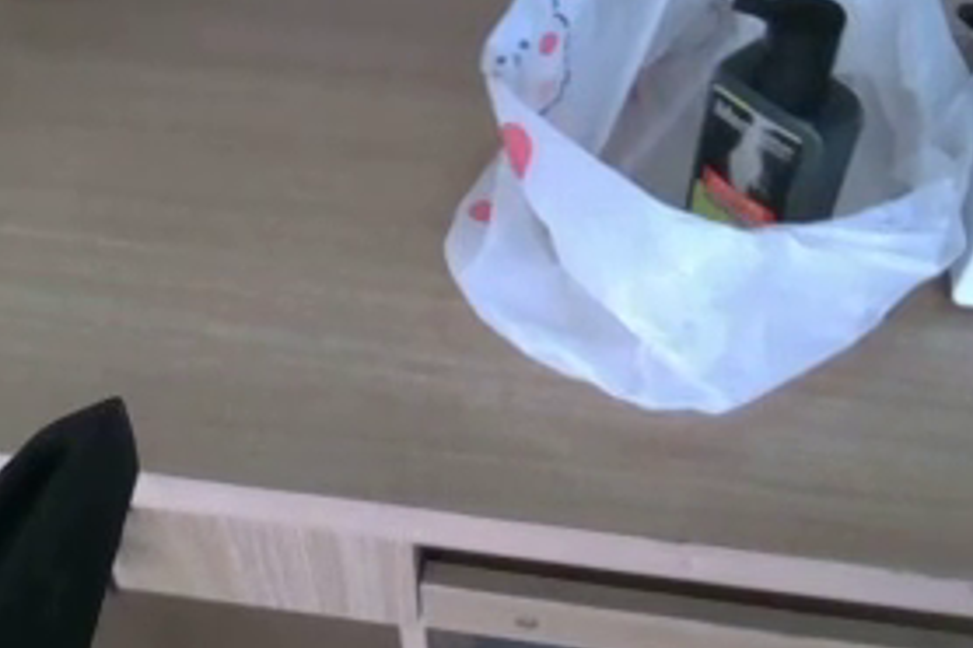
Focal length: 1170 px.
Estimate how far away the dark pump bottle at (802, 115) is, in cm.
49.4
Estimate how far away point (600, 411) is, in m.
0.52
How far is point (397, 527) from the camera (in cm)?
49.9
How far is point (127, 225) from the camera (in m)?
0.58
